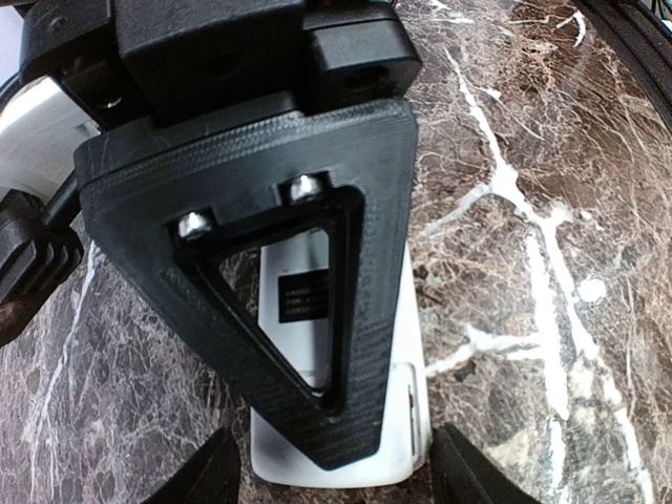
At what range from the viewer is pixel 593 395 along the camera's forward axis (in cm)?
9.5

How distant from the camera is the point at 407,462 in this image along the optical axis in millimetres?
89

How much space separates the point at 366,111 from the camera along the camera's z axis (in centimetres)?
6.1

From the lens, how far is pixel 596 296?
0.357ft

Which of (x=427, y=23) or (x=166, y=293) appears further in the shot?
(x=427, y=23)

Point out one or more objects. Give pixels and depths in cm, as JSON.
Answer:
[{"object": "remote control", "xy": [394, 420], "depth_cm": 9.3}]

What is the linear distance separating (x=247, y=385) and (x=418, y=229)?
9.4cm

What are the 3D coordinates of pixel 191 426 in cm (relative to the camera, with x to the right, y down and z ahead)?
(-5.4, 6.9, 12.6)

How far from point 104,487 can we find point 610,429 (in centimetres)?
21.0

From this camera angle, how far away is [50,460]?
0.431ft

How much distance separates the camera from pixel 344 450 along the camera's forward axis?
7.8 cm

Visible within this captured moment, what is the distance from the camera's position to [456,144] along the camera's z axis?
151 mm

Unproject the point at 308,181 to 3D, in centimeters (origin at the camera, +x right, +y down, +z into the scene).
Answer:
(-0.3, -1.3, 6.3)

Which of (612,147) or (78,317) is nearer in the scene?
(612,147)

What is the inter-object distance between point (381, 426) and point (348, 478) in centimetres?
2.7

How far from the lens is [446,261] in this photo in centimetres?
13.0

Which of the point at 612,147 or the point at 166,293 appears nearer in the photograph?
the point at 166,293

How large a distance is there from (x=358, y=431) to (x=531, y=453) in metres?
0.068
